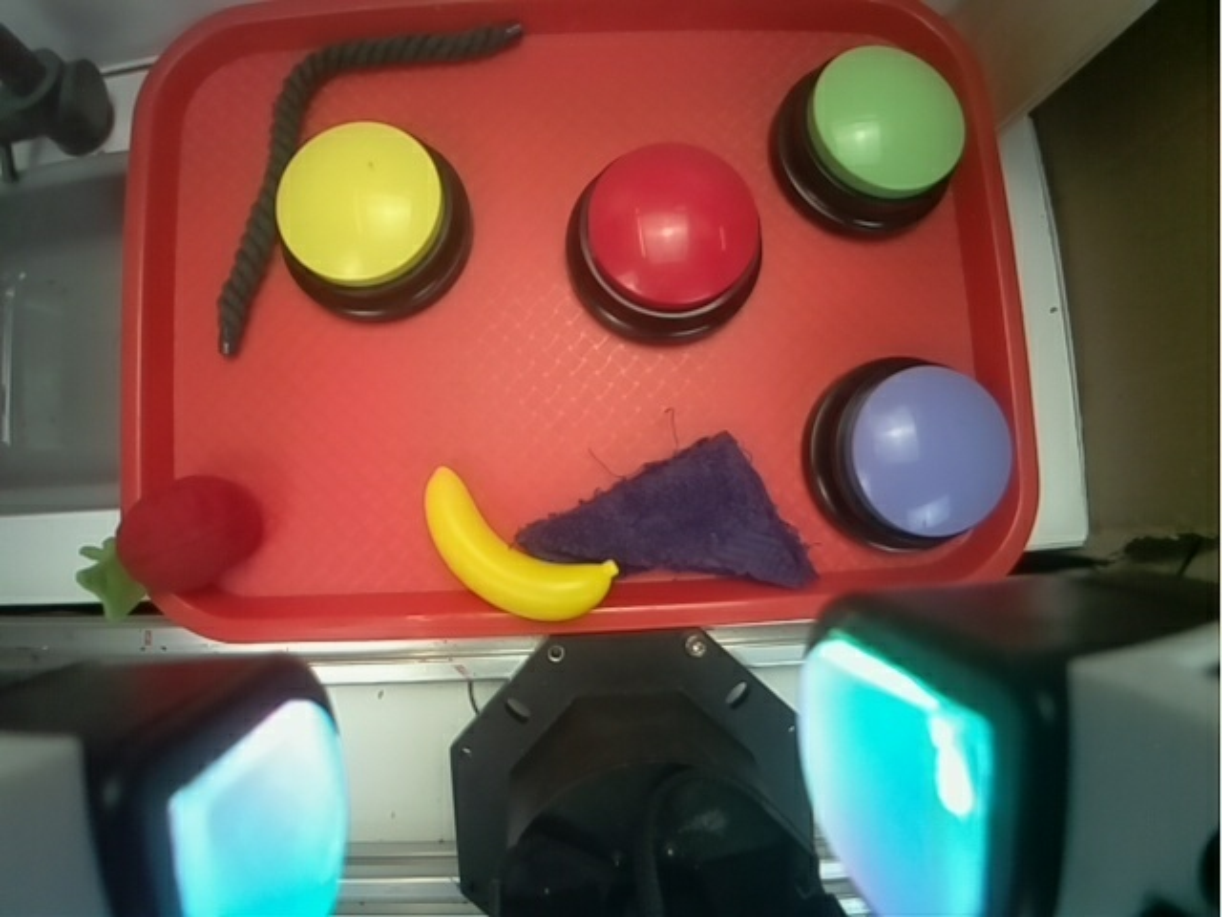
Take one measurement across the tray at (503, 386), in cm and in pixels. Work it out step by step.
True span: about 40.3 cm
Edges: (125, 324), (1018, 306)
Span in pixels = sqrt((1018 - 125)^2 + (324 - 306)^2) = 893 px
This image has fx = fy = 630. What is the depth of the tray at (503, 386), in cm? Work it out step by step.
Distance from the camera = focal length * true span / span in pixels = 630 * 40.3 / 893 = 28.4 cm
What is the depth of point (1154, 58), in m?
0.229
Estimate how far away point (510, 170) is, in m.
0.291
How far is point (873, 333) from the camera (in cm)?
29.2
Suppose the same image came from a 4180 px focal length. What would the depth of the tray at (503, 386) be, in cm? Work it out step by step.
Distance from the camera = focal length * true span / span in pixels = 4180 * 40.3 / 893 = 188.6 cm
